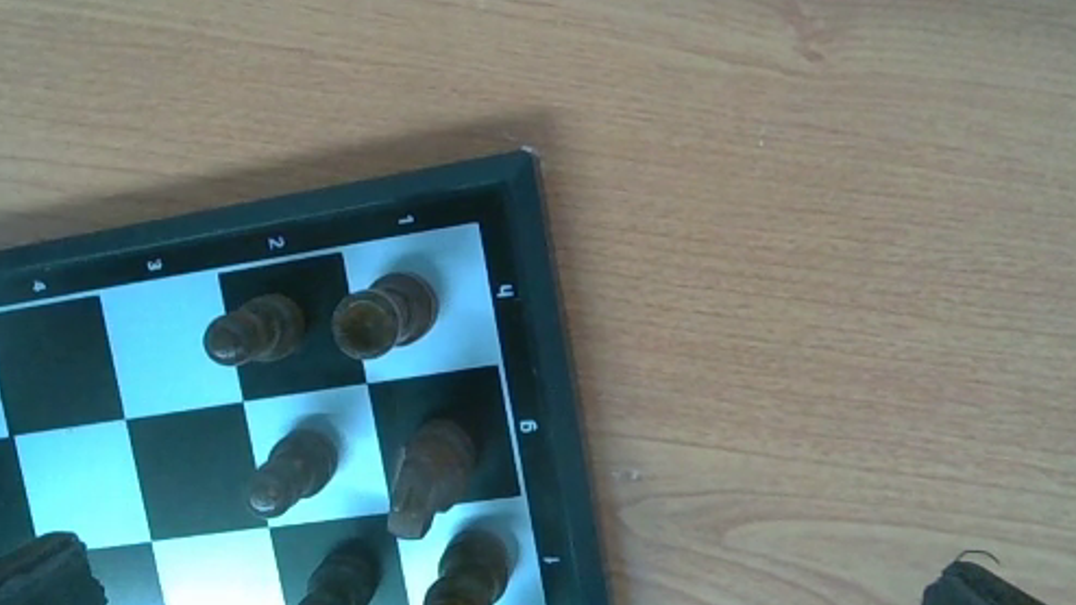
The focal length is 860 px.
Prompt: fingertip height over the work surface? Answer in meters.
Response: 0.116 m

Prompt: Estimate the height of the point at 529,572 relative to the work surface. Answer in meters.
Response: 0.016 m

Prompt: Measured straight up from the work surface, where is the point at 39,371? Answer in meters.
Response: 0.016 m

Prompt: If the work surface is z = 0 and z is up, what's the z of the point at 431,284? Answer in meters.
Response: 0.016 m

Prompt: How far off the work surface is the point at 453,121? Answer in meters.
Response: 0.000 m

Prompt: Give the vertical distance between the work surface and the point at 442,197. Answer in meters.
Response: 0.016 m

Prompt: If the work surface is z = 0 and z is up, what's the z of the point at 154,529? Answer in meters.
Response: 0.016 m

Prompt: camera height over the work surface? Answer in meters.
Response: 0.207 m

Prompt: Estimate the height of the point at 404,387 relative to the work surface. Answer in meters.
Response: 0.016 m

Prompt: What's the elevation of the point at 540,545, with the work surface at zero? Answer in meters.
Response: 0.016 m

